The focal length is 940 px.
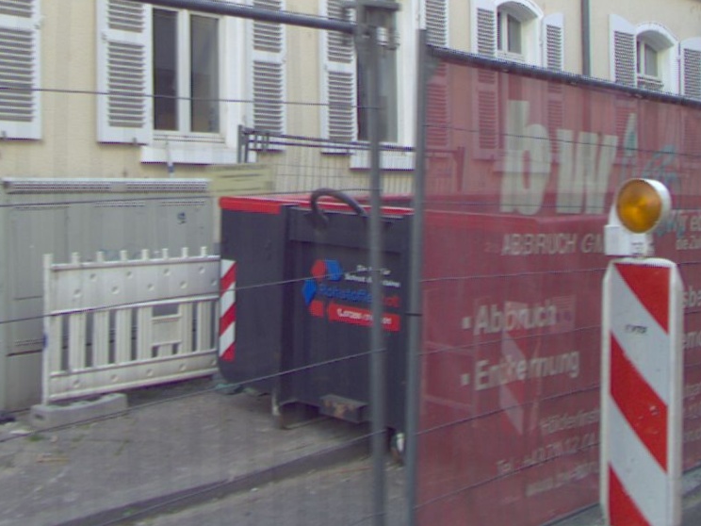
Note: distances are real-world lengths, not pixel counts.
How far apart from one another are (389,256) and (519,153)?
894mm

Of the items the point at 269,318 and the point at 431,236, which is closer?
the point at 431,236

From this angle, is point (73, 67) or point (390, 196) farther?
point (73, 67)

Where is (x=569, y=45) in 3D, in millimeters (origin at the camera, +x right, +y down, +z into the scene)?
(3011, -2952, 13690)

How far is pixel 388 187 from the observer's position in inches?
121

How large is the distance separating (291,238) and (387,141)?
326 centimetres

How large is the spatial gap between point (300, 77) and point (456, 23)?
9.68ft

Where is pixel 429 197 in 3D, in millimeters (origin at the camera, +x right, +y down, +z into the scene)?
(256, -216, 3273)

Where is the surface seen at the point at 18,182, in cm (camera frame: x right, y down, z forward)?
(-230, -53, 622)

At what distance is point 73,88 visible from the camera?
735 cm

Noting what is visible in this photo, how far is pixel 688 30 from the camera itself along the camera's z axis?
16.7 meters

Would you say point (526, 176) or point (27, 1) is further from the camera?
point (27, 1)

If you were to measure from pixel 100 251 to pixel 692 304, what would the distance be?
3727 millimetres

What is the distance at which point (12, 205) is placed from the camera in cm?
621

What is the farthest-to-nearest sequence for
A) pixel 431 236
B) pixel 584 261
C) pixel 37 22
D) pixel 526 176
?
1. pixel 37 22
2. pixel 584 261
3. pixel 526 176
4. pixel 431 236

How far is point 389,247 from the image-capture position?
10.1 ft

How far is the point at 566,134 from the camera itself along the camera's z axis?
3950 millimetres

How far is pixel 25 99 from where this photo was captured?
697cm

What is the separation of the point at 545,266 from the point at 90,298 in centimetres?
355

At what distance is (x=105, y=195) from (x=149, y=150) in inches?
46.8

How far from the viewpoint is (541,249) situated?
12.9ft

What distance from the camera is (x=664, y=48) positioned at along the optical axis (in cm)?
1653

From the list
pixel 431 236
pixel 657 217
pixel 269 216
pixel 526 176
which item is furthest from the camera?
pixel 269 216
